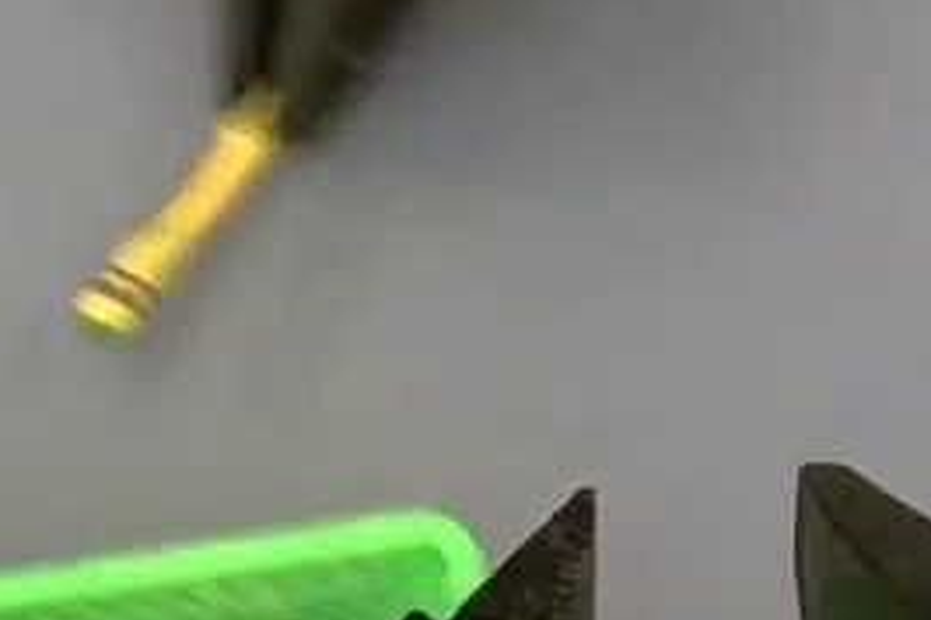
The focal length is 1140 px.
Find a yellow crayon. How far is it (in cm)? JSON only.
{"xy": [145, 264], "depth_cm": 23.2}
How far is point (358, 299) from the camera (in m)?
0.242
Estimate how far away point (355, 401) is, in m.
0.236
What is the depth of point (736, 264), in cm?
24.8
